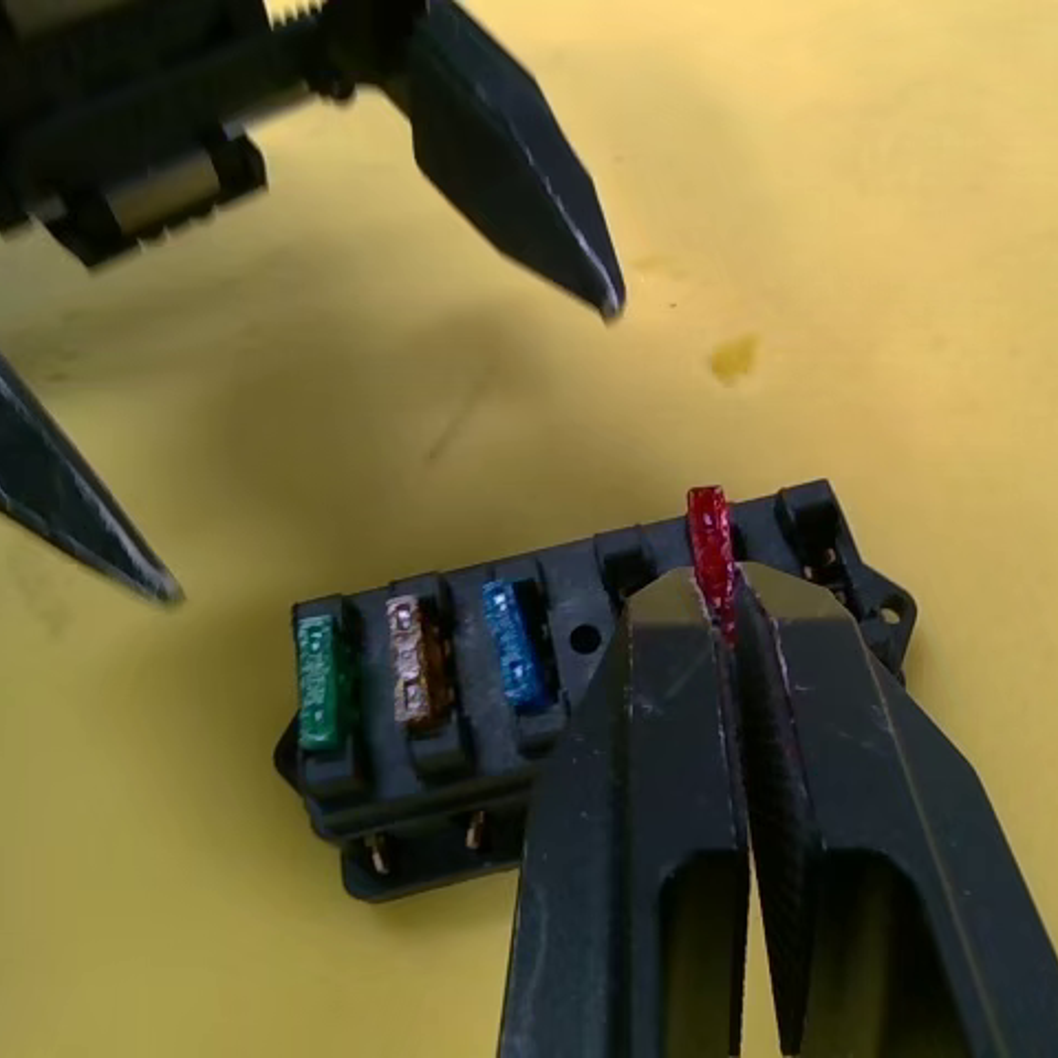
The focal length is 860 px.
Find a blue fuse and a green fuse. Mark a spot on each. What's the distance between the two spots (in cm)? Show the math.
Blue fuse: pixel (521, 673), depth: about 12.2 cm
Green fuse: pixel (325, 710), depth: about 12.0 cm
Offset in the image plane: about 2.8 cm
Depth offset = 12.2 - 12.0 = 0.2 cm
Straight-line distance = sqrt(offset in the image plane^2 + depth offset^2) = sqrt(2.8^2 + 0.2^2) = 2.8 cm
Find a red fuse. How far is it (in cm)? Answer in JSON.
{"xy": [708, 512], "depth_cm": 11.0}
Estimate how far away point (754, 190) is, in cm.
21.5
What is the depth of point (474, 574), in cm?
13.6
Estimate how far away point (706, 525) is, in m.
0.108
